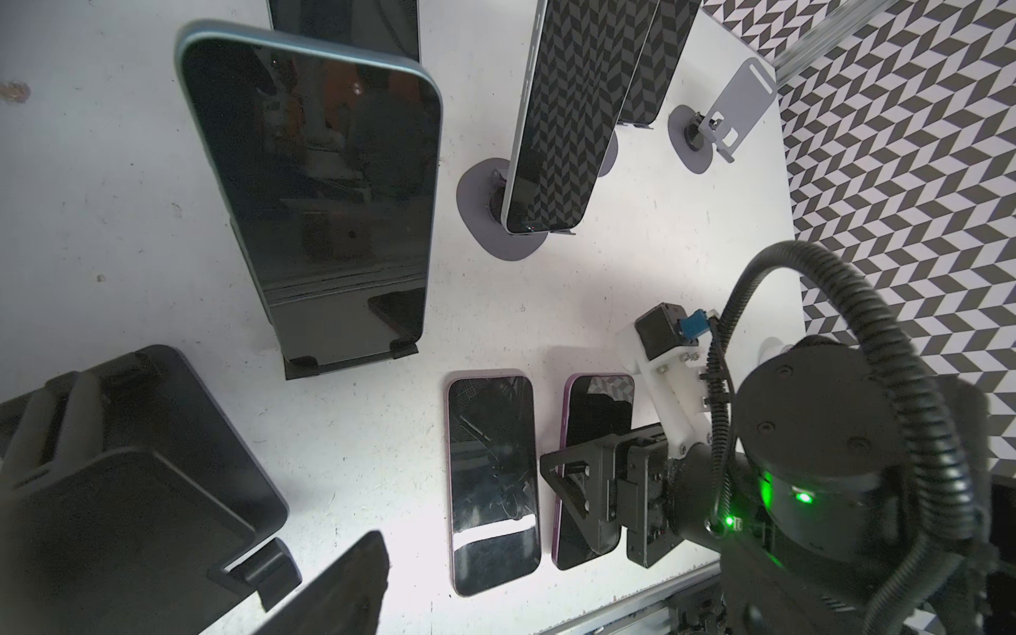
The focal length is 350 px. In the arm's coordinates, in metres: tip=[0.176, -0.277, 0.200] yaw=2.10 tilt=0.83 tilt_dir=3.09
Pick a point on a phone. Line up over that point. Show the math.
Phone: pixel (492, 433)
Spot straight below the gripper: (405, 472)
Gap right in the picture ~ 0.060 m
Gap up in the picture ~ 0.025 m
Picture right, in the arm's axes = (cos(yaw), sin(yaw)) = (cos(2.10), sin(2.10)) = (-0.505, 0.863)
Picture up, in the arm's axes = (-sin(yaw), cos(yaw)) = (-0.863, -0.505)
Move = gap right * picture right + gap up * picture up = 0.060 * (-0.505, 0.863) + 0.025 * (-0.863, -0.505) = (-0.052, 0.039) m
New position = tip + move = (0.176, -0.277) + (-0.052, 0.039) = (0.124, -0.238) m
Length of the move = sqrt((-0.052)**2 + 0.039**2) = 0.065 m
Lined up before the move (within 0.02 m)? 0.065 >= 0.02, so no
